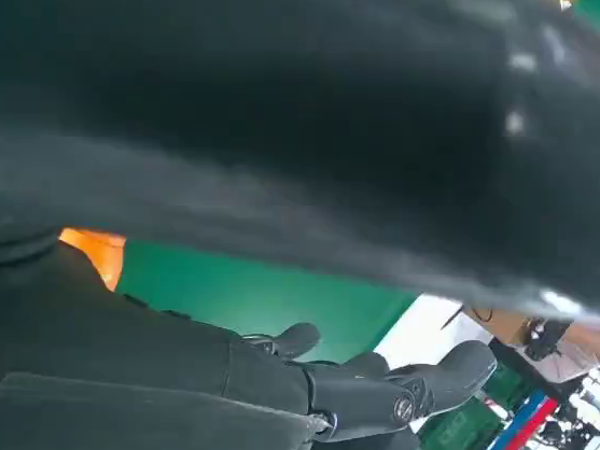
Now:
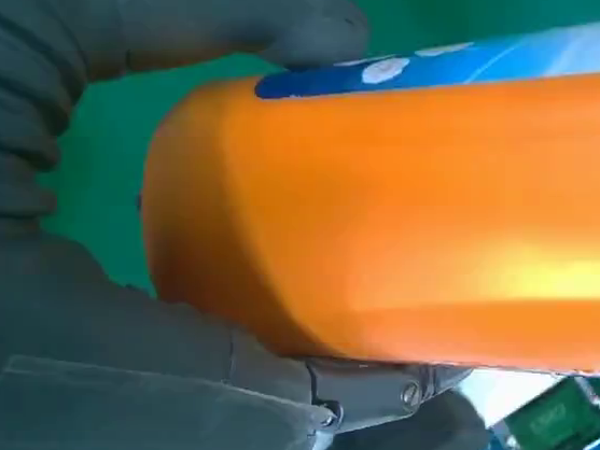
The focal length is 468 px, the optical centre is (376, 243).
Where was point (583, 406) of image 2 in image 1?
[478, 408]
